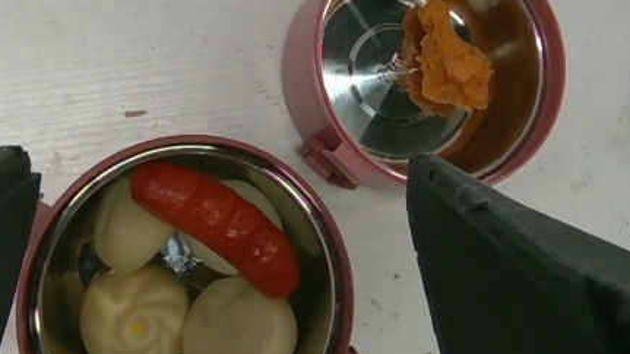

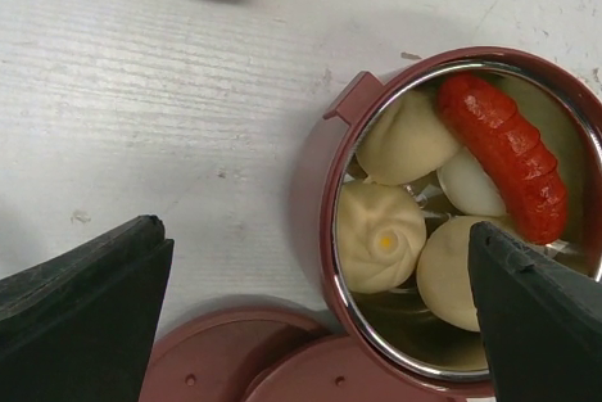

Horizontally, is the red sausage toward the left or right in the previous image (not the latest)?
left

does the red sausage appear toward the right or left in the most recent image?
right

